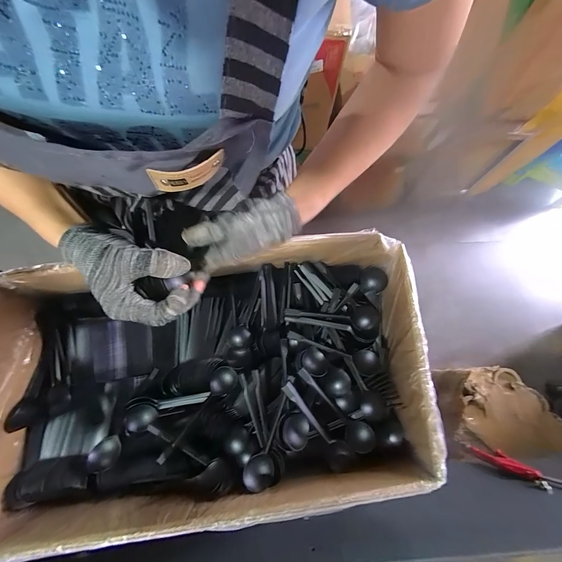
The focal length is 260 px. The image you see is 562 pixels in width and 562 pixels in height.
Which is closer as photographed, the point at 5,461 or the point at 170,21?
the point at 170,21

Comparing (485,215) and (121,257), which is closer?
(121,257)

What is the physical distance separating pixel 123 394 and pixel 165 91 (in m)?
0.409

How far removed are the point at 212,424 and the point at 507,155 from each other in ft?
5.124

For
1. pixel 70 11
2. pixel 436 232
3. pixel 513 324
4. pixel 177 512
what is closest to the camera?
pixel 70 11

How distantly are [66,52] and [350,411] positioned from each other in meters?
0.441

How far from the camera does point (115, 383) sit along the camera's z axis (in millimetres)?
395

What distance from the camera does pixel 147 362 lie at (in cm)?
41.3

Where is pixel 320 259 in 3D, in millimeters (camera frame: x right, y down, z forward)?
(67, -36, 438)

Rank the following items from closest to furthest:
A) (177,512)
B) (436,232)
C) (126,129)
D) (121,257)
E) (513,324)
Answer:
1. (126,129)
2. (121,257)
3. (177,512)
4. (513,324)
5. (436,232)

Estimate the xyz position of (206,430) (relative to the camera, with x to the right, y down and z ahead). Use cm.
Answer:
(-10.2, 20.5, 35.4)

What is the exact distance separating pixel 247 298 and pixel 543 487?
0.729 m

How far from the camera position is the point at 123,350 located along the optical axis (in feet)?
1.368

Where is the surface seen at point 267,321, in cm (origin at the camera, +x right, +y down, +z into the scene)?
(-2.1, 6.3, 40.5)

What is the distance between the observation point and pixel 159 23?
0.137 meters

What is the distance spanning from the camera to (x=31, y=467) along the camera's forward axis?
356 millimetres

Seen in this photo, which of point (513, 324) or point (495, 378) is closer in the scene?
point (495, 378)

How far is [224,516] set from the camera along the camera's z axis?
283 mm

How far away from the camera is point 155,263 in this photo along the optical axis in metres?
0.240

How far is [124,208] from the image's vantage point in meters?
0.349

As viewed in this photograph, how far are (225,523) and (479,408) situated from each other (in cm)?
100.2

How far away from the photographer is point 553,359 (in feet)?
4.017

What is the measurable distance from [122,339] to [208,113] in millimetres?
390
